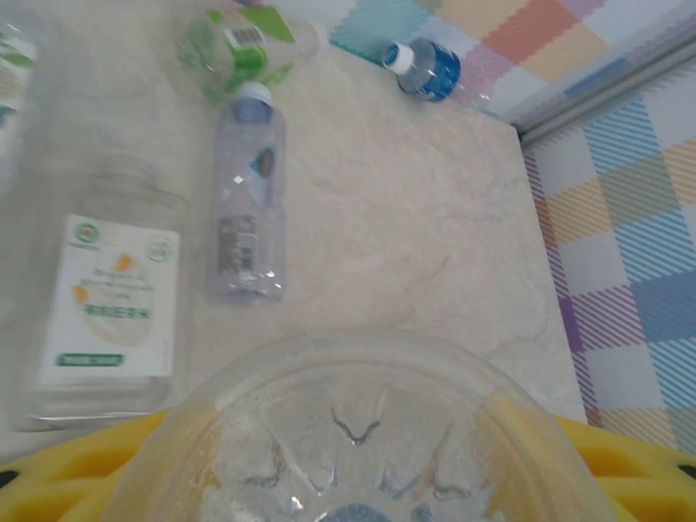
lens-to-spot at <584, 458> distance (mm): 71
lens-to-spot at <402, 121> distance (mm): 526
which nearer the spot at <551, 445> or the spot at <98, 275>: spot at <551, 445>
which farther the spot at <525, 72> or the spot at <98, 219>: spot at <525, 72>
